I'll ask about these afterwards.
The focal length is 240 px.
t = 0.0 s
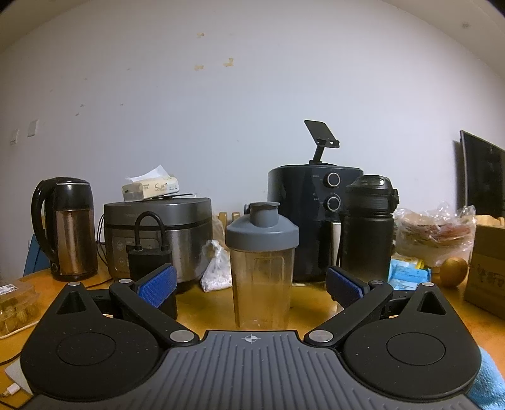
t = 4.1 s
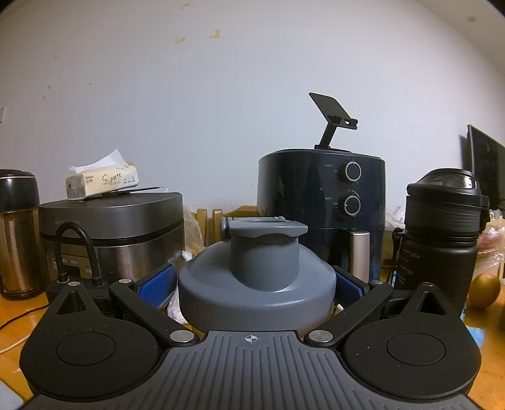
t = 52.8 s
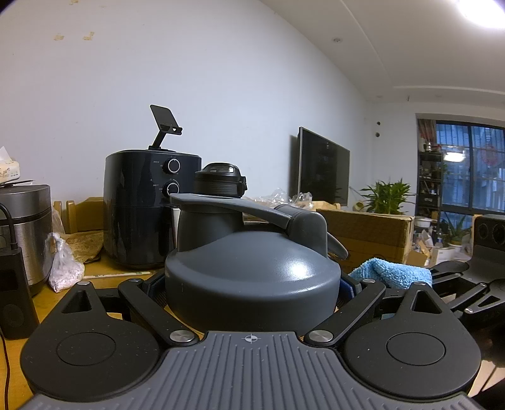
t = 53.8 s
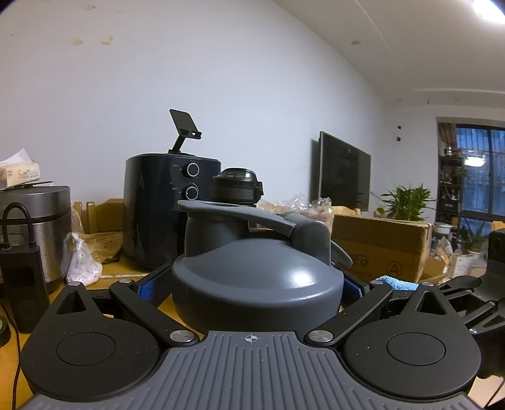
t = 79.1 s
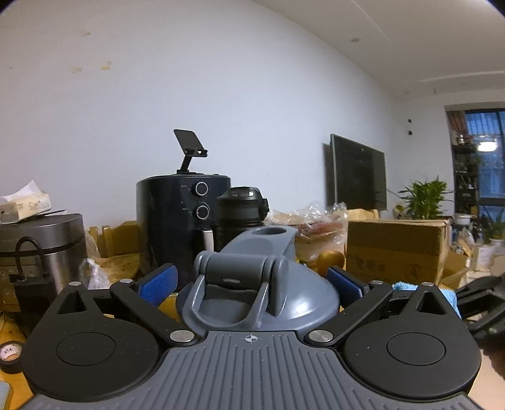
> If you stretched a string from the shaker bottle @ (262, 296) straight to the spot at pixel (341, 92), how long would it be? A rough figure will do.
2053 mm
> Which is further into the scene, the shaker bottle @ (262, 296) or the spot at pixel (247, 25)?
the spot at pixel (247, 25)
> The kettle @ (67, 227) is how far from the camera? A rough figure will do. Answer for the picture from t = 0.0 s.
462 mm
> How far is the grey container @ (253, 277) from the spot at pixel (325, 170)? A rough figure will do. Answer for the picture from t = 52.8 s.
1855 mm
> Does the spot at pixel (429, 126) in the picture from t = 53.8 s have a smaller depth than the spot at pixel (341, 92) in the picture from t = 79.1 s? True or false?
false
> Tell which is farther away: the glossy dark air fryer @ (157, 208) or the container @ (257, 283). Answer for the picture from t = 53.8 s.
the glossy dark air fryer
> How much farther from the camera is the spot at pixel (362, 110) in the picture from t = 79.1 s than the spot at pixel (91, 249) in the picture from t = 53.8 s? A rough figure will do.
1350 mm
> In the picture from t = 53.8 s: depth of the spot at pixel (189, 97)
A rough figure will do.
957 mm
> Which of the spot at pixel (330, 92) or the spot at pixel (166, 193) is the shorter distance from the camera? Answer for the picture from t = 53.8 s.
the spot at pixel (166, 193)
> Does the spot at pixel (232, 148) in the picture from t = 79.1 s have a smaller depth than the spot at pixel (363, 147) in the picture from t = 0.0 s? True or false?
false
